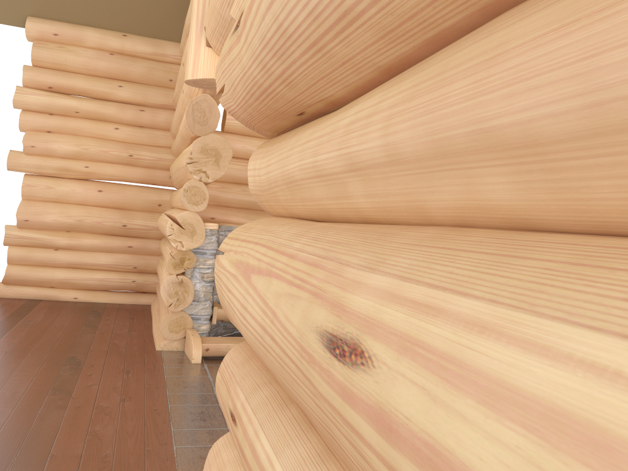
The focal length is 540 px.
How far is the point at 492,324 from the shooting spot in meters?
0.50

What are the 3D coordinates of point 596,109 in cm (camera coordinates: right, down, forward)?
(26, -12, 50)

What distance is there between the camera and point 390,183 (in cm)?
98

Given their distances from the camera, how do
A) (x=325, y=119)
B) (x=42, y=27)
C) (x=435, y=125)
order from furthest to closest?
(x=42, y=27), (x=325, y=119), (x=435, y=125)

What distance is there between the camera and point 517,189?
658 mm

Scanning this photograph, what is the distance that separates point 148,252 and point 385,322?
29.2 feet

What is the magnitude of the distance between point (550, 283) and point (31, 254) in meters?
9.33

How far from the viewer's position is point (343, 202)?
123cm

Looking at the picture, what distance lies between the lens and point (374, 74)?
1199 mm

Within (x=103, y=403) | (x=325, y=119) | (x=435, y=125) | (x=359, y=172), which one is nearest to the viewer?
(x=435, y=125)

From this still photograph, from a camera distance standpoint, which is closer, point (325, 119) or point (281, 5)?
point (281, 5)

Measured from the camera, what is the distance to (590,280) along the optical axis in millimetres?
452

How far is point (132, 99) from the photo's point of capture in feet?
28.9

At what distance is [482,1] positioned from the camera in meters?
0.78

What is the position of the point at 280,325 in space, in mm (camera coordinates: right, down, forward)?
(-64, 173, 1040)

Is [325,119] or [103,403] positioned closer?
[325,119]

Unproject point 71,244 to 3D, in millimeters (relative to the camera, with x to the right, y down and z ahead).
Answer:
(-3882, 142, 8704)

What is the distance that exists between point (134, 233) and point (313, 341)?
866 centimetres

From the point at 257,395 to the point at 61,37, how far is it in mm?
8659

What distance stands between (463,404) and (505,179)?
320 millimetres

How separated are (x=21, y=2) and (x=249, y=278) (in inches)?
347

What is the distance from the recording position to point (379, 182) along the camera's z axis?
1.03 metres

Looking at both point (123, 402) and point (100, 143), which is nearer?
point (123, 402)
